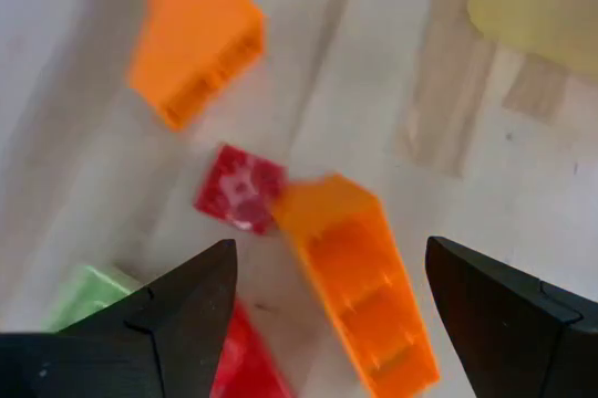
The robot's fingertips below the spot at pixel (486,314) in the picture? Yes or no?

no

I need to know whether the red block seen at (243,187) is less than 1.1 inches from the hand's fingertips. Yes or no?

no

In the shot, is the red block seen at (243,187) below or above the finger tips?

above

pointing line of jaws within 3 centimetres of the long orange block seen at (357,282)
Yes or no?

yes

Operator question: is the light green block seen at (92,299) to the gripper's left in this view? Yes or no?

yes

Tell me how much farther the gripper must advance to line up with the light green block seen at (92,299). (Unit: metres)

0.020

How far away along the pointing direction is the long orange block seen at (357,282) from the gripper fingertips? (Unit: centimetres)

1.2

